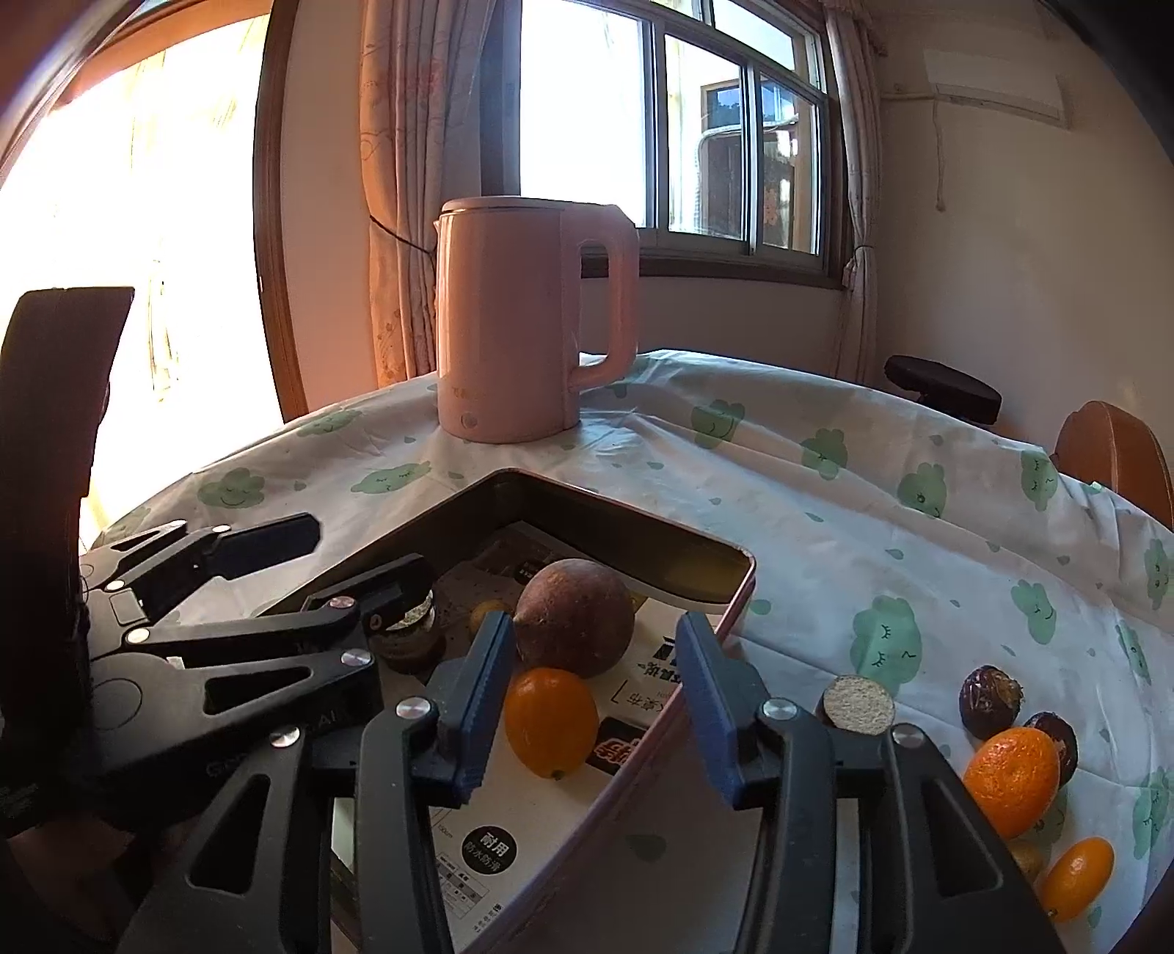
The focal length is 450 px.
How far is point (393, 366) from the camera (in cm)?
88.0
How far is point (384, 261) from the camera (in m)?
0.773
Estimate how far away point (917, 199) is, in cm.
143.9
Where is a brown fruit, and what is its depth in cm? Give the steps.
Location: (572, 617)
Edge pixels: (517, 604), (633, 628)
Span in pixels = sqrt((633 - 517)^2 + (628 - 604)^2) = 118 px
Actual span: about 4.5 cm
Distance = focal length * actual span / span in pixels = 450 * 4.5 / 118 = 17.2 cm
